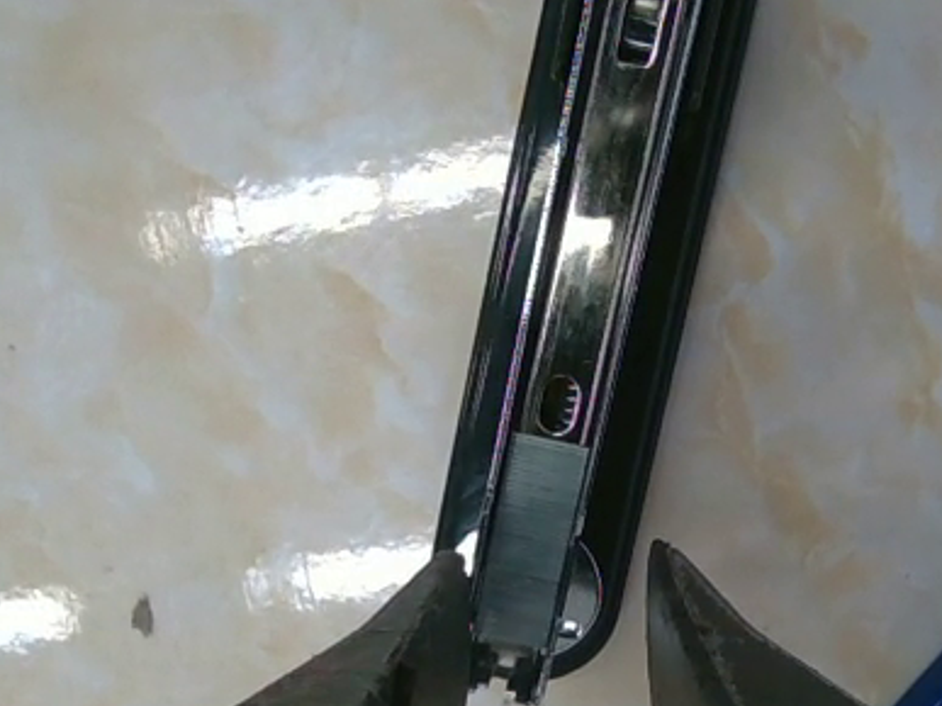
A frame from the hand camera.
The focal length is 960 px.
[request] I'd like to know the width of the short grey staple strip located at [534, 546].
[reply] 1.3 centimeters
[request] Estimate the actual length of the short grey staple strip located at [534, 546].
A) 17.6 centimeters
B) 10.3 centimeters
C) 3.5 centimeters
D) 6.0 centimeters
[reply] C) 3.5 centimeters
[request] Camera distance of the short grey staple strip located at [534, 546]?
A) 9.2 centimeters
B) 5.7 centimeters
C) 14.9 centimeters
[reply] C) 14.9 centimeters
